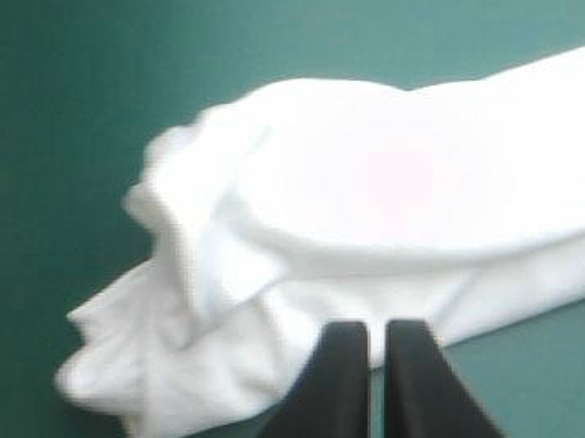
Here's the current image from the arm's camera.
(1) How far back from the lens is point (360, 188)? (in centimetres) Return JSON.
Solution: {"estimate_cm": 35.1}
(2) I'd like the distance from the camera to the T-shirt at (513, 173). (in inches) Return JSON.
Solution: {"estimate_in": 14.0}
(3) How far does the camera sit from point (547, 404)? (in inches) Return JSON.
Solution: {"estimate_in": 13.5}
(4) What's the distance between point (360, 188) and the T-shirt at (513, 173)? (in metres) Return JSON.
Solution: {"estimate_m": 0.070}
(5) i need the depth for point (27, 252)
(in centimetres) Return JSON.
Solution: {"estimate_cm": 36.7}
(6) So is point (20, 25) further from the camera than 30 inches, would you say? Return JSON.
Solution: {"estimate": false}
